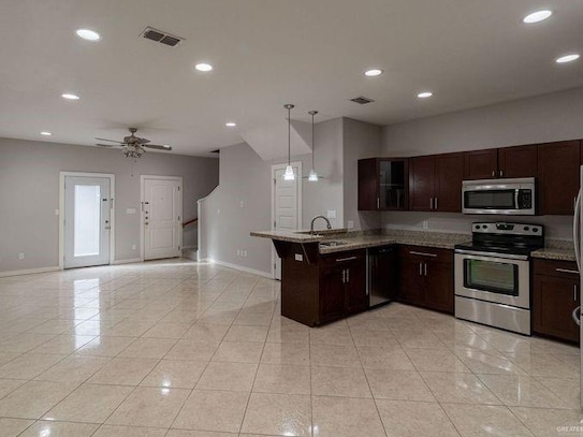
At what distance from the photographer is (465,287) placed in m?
4.33

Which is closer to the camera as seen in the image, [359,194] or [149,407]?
[149,407]

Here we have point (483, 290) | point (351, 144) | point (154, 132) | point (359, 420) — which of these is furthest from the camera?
point (154, 132)

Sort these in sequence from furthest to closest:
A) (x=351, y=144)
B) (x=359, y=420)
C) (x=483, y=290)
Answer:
1. (x=351, y=144)
2. (x=483, y=290)
3. (x=359, y=420)

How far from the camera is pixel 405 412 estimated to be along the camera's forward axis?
245 centimetres

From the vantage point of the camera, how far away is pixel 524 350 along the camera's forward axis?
3.52 m

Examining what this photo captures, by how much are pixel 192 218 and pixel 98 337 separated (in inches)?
233

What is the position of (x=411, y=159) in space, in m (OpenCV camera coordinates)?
(1.76, -0.87, 5.21)

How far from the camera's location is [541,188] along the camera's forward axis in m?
4.08

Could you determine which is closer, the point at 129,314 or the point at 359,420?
the point at 359,420

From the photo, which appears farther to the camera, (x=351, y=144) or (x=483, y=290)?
(x=351, y=144)

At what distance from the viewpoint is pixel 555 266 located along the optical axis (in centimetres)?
369

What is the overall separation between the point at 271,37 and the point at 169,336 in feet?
10.3

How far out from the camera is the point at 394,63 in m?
3.34

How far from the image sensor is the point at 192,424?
2.26 m

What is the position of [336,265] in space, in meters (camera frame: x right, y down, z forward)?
(0.53, 0.56, 4.20)

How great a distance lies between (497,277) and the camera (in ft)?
13.4

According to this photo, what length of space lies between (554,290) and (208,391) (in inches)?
139

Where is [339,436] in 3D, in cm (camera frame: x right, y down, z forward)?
(29, 134, 218)

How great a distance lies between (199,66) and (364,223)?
3394 millimetres

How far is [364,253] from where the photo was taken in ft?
15.0

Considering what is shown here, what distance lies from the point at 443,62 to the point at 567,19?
914 mm

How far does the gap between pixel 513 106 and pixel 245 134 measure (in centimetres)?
403
